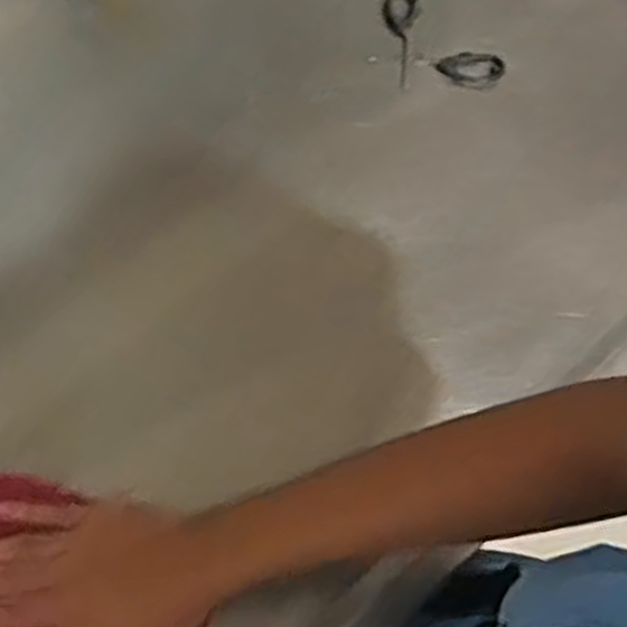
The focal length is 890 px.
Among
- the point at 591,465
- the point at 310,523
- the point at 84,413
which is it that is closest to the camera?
the point at 591,465

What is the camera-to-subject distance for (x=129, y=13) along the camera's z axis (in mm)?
725

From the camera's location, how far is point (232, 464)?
26.24 inches

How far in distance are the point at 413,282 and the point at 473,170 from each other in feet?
0.395

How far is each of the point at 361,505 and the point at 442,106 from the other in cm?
38.6

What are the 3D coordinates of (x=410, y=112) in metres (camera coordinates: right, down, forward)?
(0.075, -0.165, 0.753)

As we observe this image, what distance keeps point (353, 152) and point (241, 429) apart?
237mm

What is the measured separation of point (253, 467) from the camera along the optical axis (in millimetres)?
666

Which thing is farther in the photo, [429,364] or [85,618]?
[429,364]

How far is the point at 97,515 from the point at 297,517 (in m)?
0.125

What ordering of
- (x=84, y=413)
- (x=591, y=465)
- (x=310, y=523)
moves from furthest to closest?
(x=84, y=413) → (x=310, y=523) → (x=591, y=465)

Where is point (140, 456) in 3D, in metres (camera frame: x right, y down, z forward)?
(-0.132, 0.108, 0.668)

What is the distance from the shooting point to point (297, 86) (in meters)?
0.724

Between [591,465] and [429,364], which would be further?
[429,364]

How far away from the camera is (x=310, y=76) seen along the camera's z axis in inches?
28.72

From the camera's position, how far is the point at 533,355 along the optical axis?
68.6 centimetres

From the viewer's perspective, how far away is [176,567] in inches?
20.89

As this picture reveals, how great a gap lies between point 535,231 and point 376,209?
0.424 ft

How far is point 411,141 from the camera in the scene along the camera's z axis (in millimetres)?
745

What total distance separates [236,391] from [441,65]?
1.072 feet

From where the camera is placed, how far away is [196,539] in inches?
20.99

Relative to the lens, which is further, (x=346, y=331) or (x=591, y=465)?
(x=346, y=331)

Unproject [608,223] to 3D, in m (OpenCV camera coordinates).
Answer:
(0.227, -0.073, 0.764)
